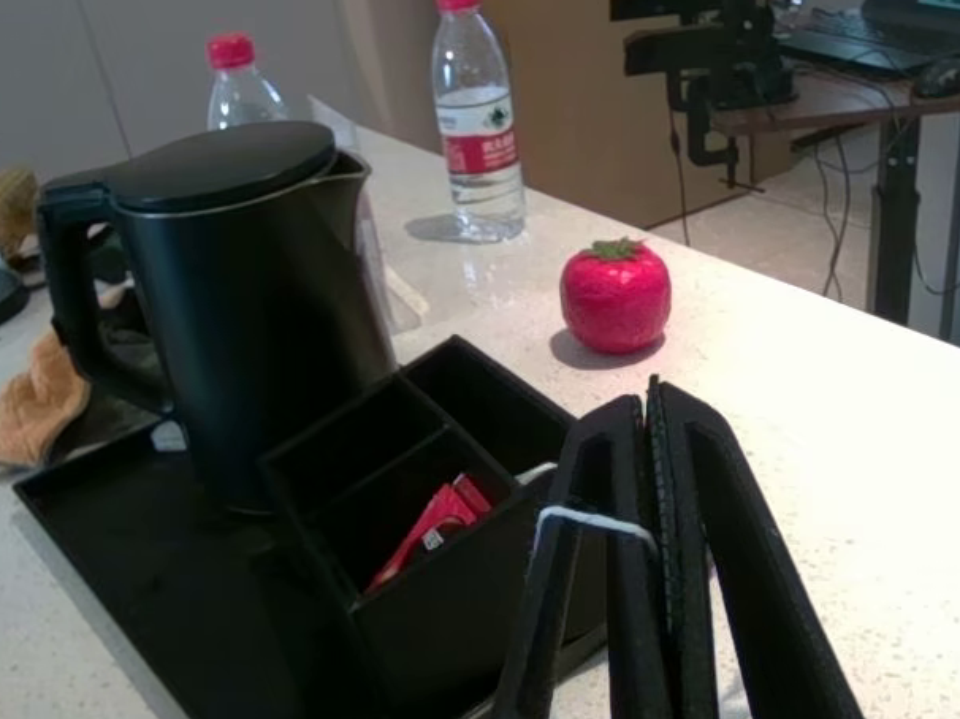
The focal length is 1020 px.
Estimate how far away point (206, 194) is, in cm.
50.5
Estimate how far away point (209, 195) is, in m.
0.51
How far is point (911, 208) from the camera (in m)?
1.56
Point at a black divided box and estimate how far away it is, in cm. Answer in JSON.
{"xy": [330, 672], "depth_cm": 46.7}
